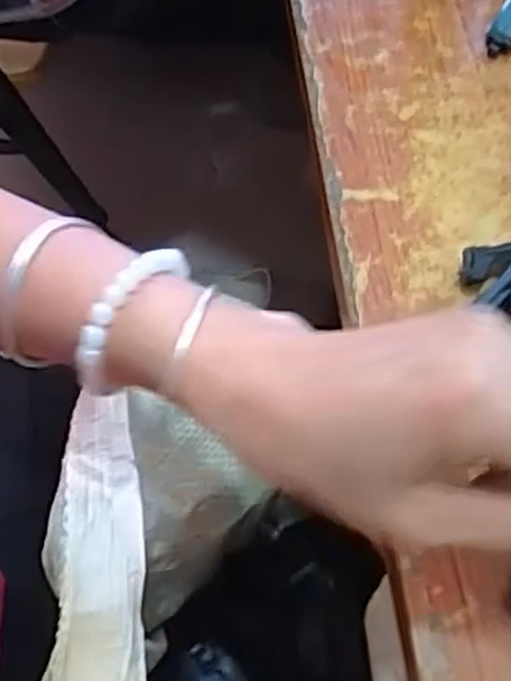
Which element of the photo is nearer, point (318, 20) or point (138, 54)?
point (318, 20)

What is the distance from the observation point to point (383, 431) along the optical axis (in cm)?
20.5

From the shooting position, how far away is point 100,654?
29.9cm

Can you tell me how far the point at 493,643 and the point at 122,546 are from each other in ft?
0.497

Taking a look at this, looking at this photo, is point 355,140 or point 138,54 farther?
point 138,54

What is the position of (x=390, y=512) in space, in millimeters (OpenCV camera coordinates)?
(37, 47, 211)

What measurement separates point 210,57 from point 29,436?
68.2cm

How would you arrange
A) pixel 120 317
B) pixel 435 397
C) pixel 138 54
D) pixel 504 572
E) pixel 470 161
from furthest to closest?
pixel 138 54
pixel 470 161
pixel 504 572
pixel 120 317
pixel 435 397

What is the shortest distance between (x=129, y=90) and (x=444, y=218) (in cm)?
85.3

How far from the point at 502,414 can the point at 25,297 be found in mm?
177

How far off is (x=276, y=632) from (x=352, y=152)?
0.331 meters

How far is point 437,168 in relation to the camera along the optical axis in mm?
359

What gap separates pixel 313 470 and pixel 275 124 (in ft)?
3.007

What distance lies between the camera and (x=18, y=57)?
2.407ft

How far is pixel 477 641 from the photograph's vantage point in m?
0.283

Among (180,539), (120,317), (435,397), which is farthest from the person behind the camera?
(180,539)

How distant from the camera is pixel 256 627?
52.9cm

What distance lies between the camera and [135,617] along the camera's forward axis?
312 mm

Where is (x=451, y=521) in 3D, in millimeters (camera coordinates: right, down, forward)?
(54, 49, 210)

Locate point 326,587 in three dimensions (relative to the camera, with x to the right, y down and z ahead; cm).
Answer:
(4.9, 16.6, 52.5)

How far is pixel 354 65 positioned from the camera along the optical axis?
385mm

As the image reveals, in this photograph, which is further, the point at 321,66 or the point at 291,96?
the point at 291,96

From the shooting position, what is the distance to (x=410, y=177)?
357 mm
